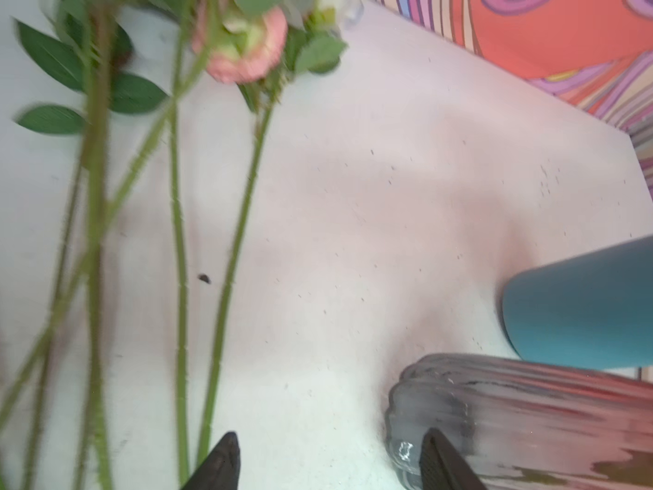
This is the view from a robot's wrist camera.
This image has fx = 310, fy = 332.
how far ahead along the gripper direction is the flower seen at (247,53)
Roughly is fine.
About 0.23 m
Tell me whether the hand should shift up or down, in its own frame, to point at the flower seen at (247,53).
Up
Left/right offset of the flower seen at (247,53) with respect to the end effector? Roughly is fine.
0.06 m to the left
